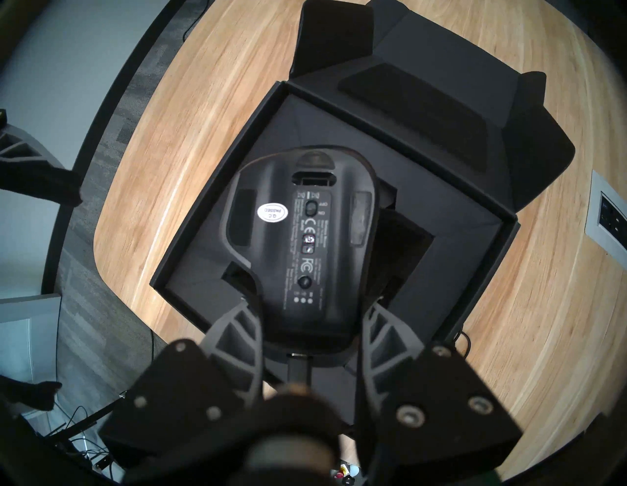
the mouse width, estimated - 0.068 m
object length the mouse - 0.097 m
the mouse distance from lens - 0.111 m
